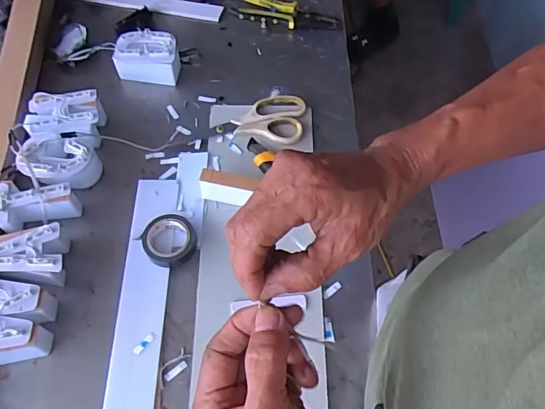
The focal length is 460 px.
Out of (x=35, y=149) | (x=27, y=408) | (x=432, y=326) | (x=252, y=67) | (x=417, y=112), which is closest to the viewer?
(x=432, y=326)

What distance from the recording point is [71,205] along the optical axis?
0.544 meters

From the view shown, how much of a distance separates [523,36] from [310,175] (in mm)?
1894

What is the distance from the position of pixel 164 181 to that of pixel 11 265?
0.634 ft

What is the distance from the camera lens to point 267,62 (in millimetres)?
694

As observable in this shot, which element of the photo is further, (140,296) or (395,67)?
(395,67)

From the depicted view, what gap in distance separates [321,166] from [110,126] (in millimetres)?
448

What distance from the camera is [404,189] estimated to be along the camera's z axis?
11.66 inches

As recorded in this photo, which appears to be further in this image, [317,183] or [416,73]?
[416,73]

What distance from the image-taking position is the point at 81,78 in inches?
26.67

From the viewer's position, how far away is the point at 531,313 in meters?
0.244

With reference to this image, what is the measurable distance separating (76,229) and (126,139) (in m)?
0.135

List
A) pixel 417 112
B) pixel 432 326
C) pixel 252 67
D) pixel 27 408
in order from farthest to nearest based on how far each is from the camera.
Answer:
pixel 417 112, pixel 252 67, pixel 27 408, pixel 432 326

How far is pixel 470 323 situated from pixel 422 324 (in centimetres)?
4.0

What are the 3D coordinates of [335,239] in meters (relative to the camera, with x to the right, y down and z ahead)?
(0.038, 0.021, 0.277)

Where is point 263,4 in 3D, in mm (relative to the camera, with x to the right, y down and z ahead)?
(-14, -317, 736)

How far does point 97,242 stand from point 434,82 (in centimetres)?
155.2

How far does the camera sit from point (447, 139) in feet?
1.011

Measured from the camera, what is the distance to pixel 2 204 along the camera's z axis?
51.6 centimetres

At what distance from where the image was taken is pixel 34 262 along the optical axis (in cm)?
48.8

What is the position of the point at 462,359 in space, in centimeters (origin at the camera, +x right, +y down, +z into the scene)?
(10.9, 8.9, 26.7)

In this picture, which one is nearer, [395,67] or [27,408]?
[27,408]

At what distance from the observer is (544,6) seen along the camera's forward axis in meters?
1.720
